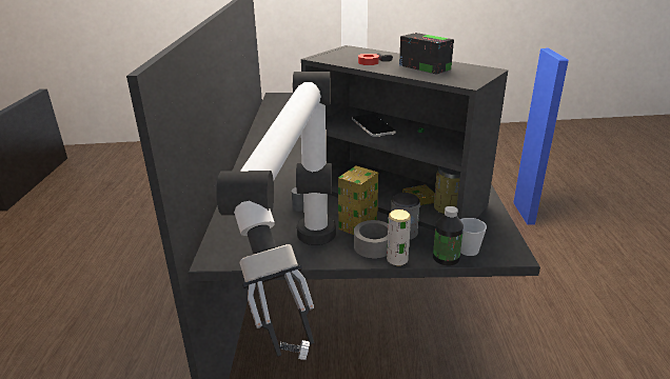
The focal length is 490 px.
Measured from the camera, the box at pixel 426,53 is 1.23 meters away.
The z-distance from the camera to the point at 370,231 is 1.30 meters.
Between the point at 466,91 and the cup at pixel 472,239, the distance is 0.36 meters.
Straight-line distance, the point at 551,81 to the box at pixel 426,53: 1.24 meters.
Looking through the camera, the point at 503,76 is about 1.24 meters away.
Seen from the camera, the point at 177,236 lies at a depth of 1.20 meters.
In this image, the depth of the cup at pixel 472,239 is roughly 1.20 meters.
